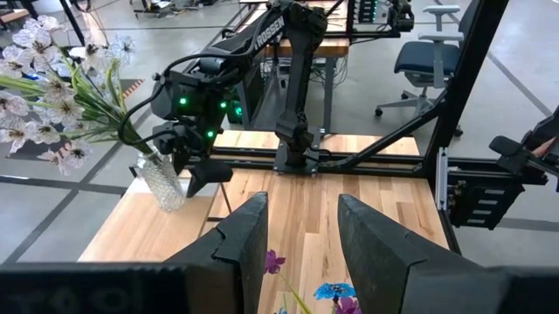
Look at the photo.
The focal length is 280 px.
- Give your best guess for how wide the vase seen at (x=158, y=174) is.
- 52 mm
